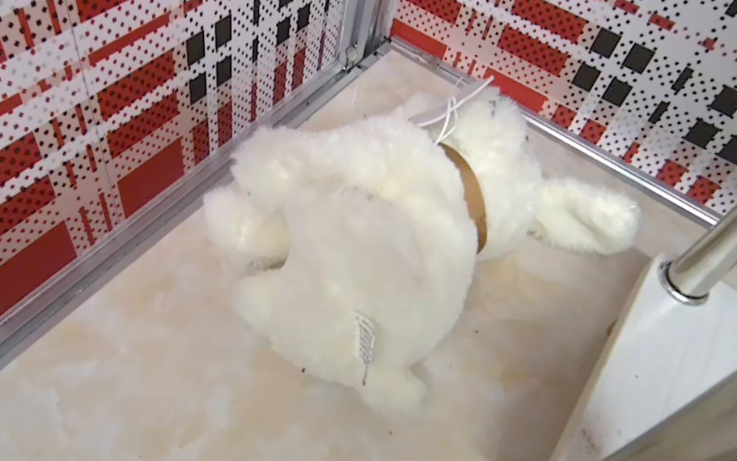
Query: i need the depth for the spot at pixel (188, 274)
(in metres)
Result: 0.363m.
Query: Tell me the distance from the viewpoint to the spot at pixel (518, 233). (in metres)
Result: 0.382m.
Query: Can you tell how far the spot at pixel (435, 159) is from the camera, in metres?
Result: 0.330m.
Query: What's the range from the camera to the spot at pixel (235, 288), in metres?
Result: 0.361m.
